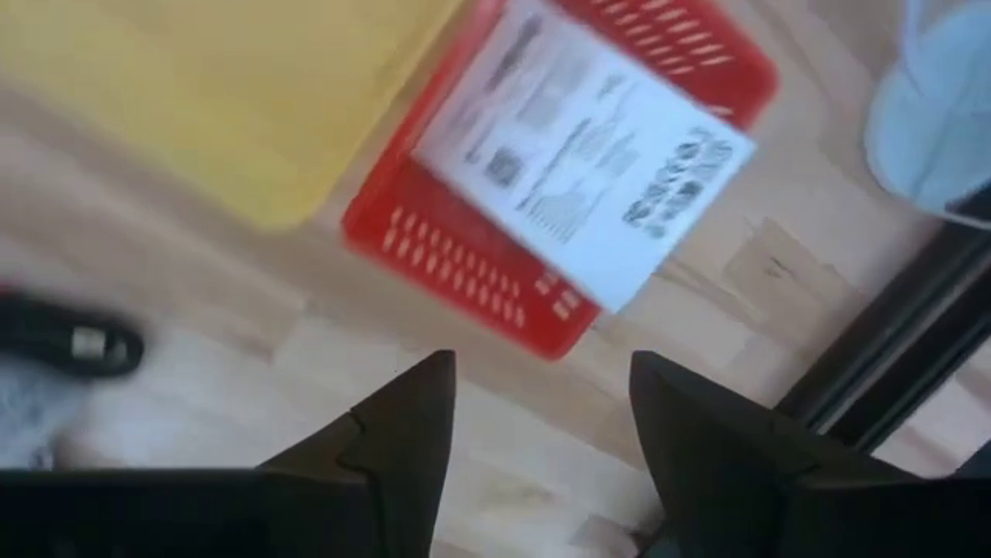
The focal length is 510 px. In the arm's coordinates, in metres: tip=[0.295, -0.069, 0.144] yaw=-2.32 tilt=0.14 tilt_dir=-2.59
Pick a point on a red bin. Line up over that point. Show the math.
Red bin: pixel (463, 254)
Going straight down, the gripper lands at: (485, 216)
Gap right in the image ≈ -0.011 m
Gap up in the image ≈ -0.017 m
Image right, in the arm's axes = (cos(yaw), sin(yaw)) = (cos(-2.32), sin(-2.32)) = (-0.681, -0.732)
Image up, in the arm's axes = (-sin(yaw), cos(yaw)) = (0.732, -0.681)
Move = gap right * image right + gap up * image up = -0.011 * (-0.681, -0.732) + (-0.017) * (0.732, -0.681) = (-0.005, 0.020) m
New position = tip + move = (0.295, -0.069) + (-0.005, 0.020) = (0.290, -0.049) m
Length of the move = sqrt((-0.005)^2 + 0.020^2) = 0.021 m
Lined up to begin with (within 0.02 m)? 0.021 >= 0.02, so no
